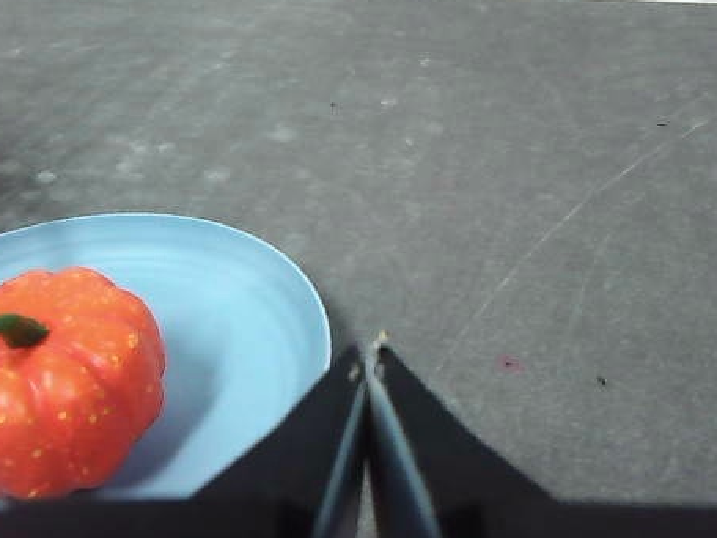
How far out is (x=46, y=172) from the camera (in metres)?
0.433

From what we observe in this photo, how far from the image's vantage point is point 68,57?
1.927 feet

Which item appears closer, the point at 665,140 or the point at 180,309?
the point at 180,309

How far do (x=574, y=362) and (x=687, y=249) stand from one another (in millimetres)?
108

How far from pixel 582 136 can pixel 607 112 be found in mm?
44

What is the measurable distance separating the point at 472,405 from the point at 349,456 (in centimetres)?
18.7

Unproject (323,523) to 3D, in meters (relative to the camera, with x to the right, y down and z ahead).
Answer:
(-0.004, 0.028, 0.082)

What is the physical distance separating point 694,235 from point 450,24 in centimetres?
35.7

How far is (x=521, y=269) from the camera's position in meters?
0.346

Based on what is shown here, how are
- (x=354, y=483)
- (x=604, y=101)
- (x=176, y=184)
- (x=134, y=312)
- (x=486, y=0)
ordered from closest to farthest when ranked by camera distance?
(x=354, y=483) → (x=134, y=312) → (x=176, y=184) → (x=604, y=101) → (x=486, y=0)

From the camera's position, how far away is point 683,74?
535 millimetres

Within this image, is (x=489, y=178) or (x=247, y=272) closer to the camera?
(x=247, y=272)

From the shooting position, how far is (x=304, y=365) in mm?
284

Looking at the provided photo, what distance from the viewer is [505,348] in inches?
12.00

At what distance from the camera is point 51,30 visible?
640 mm

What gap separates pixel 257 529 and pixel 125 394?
0.623ft

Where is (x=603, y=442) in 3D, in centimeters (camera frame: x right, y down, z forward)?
(9.0, 6.4, 26.5)

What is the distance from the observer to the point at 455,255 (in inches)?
14.04

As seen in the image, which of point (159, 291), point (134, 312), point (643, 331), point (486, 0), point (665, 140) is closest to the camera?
point (134, 312)

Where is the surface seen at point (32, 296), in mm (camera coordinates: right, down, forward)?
(-111, 9, 246)

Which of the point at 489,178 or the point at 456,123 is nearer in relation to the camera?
the point at 489,178

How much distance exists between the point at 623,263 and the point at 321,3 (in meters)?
0.468

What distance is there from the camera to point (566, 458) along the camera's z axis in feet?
0.852
